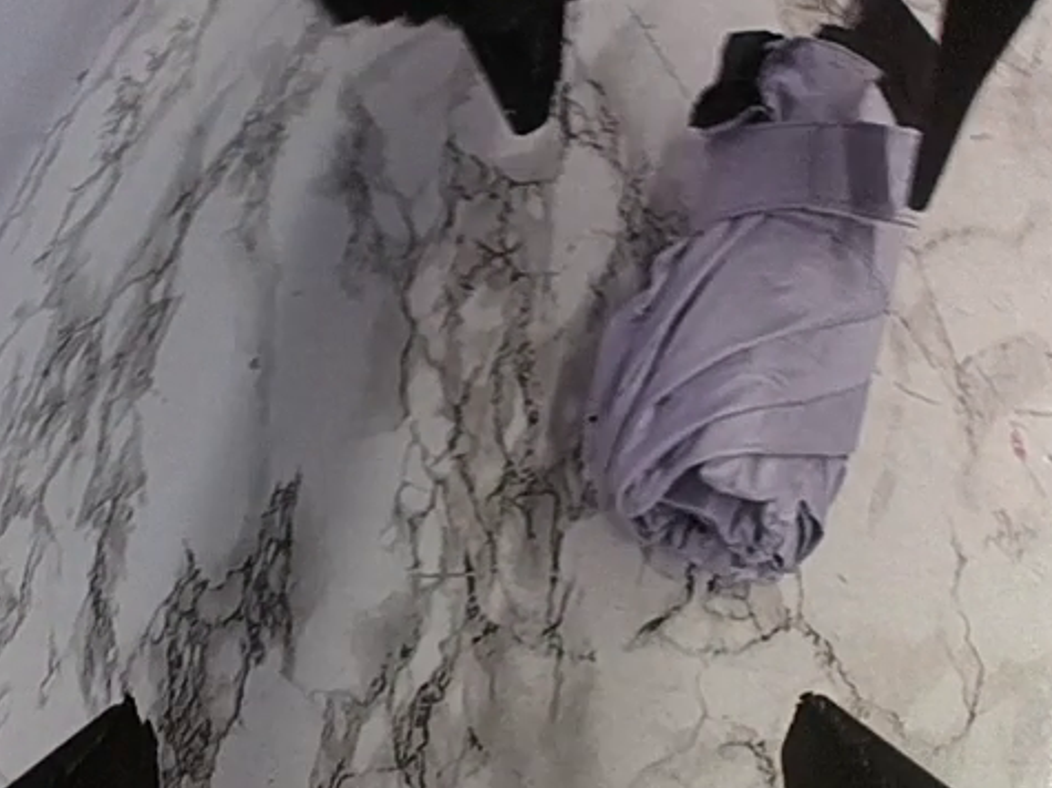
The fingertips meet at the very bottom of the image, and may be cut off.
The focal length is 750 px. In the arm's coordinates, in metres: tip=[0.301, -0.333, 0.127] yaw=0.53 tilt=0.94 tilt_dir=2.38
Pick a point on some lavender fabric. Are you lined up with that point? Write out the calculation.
Lavender fabric: at (736, 368)
Spot straight below the gripper: (620, 725)
Gap right in the image ≈ 0.043 m
Gap up in the image ≈ 0.073 m
Image right, in the arm's axes = (cos(yaw), sin(yaw)) = (cos(0.53), sin(0.53)) = (0.863, 0.506)
Image up, in the arm's axes = (-sin(yaw), cos(yaw)) = (-0.506, 0.863)
Move = gap right × image right + gap up × image up = 0.043 × (0.863, 0.506) + 0.073 × (-0.506, 0.863) = (0.000, 0.085) m
New position = tip + move = (0.301, -0.333) + (0.000, 0.085) = (0.301, -0.248) m
Distance to move = √(0.000² + 0.085²) = 0.085 m
Lined up (within 0.02 m)? 0.085 ≥ 0.02, so no
